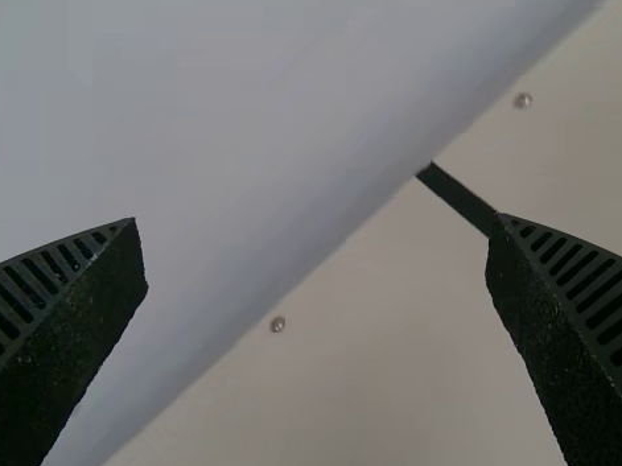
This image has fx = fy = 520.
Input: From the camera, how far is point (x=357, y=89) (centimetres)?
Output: 40.5 centimetres.
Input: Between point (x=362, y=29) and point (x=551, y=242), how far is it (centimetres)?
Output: 32.1 centimetres.
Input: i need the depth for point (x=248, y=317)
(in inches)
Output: 19.1 inches.
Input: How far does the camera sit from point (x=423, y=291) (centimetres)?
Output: 34.5 centimetres.
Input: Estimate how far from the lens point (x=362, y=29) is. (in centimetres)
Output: 38.1 centimetres.
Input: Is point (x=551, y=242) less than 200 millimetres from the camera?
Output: Yes.
